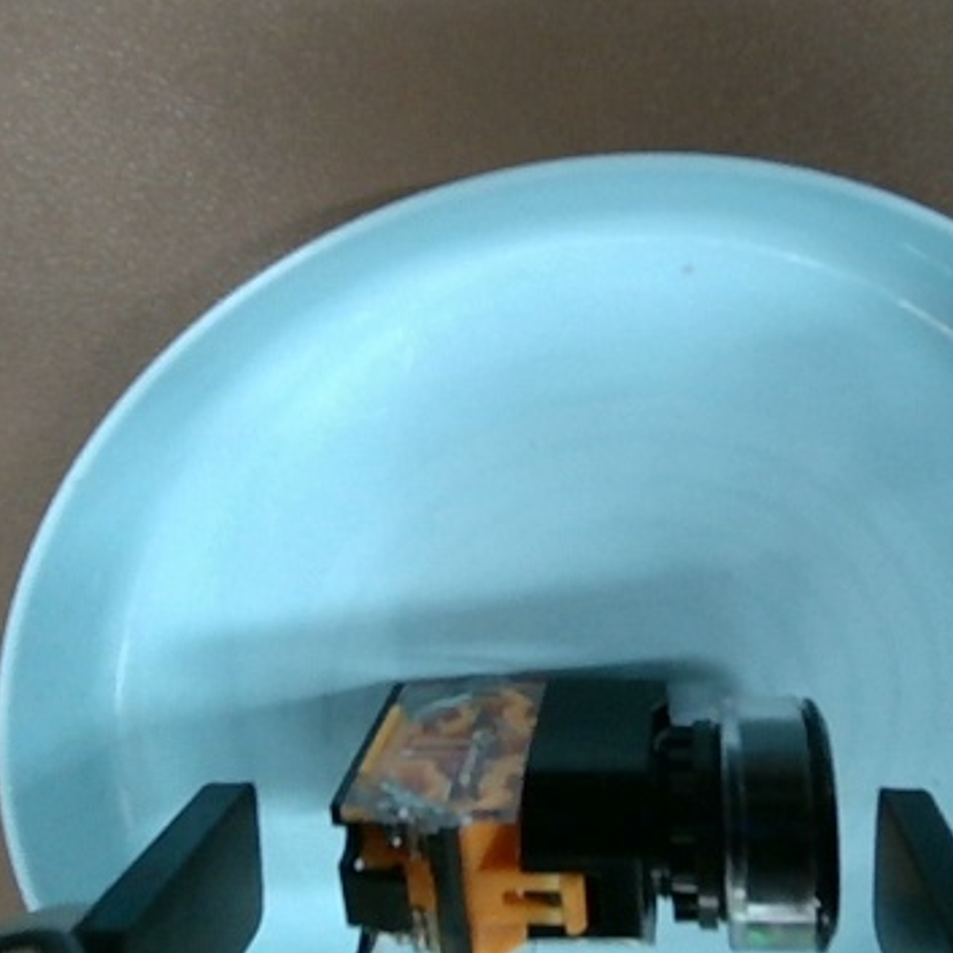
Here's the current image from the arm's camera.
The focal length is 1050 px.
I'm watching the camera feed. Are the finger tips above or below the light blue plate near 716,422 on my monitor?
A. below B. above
A. below
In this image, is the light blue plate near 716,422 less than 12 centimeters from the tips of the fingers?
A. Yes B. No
A. Yes
